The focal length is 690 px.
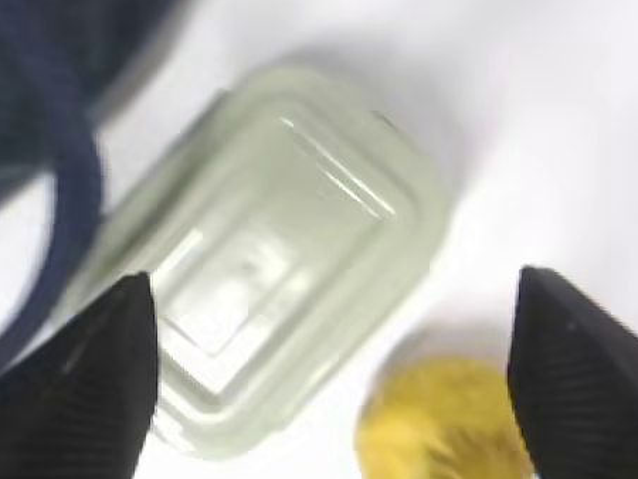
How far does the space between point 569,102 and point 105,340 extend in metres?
0.255

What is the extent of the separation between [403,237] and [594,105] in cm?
11.6

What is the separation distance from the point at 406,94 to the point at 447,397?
129 millimetres

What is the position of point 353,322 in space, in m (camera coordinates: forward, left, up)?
(0.259, -0.013, -0.030)

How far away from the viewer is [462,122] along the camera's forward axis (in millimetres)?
304

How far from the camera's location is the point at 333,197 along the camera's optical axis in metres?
0.251

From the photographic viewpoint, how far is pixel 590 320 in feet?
0.326

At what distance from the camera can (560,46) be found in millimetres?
297

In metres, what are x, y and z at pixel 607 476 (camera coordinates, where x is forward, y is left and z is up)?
(0.089, -0.036, -0.029)

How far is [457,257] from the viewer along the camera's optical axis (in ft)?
1.017

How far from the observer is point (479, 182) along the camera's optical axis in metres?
0.306

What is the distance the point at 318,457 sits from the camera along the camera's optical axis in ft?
1.063

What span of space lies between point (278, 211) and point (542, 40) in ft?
0.471

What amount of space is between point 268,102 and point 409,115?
0.266ft

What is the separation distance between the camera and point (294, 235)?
25.4cm

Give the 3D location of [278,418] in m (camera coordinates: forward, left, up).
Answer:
(0.267, 0.015, -0.066)

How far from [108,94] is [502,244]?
0.617ft

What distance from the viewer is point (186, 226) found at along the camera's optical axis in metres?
0.257
